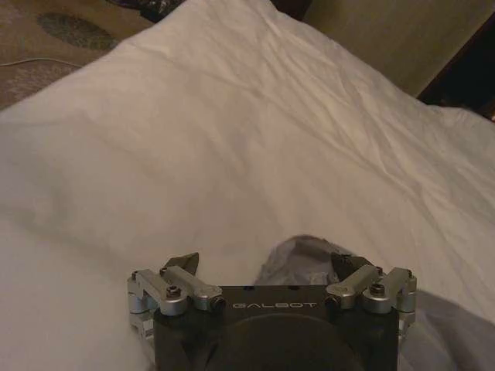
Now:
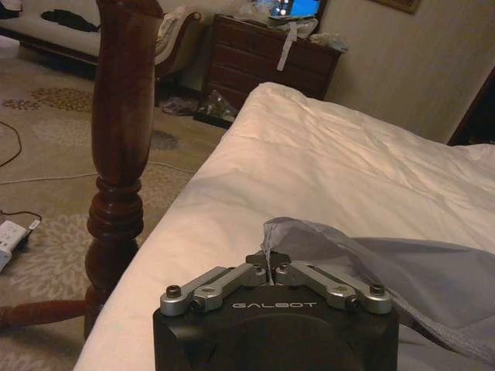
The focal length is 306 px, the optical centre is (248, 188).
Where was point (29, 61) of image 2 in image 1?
out of view
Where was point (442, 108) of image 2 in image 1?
[422, 57]
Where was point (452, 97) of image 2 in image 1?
[436, 47]
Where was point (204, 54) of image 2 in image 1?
out of view
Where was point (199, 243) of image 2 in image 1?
out of view
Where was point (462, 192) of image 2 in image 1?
[441, 180]
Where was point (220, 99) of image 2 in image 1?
out of view
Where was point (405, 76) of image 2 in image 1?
[395, 11]
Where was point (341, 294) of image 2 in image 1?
moved
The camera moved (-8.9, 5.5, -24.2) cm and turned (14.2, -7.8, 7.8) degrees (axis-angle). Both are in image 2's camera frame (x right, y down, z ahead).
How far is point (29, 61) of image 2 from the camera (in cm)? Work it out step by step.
Match in image 1: out of view, so can't triangulate
Estimated depth ≈ 298.5 cm
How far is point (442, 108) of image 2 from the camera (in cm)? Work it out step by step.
Match in image 1: (422, 57)
Lens distortion: small
With the camera's turn undone = (422, 57) rotated by (-14.2, 7.8, -7.8) degrees = (449, 108)
Parallax in x = 449 − 442 = 7 px, too small to triangulate
Estimated depth ≈ 333.4 cm
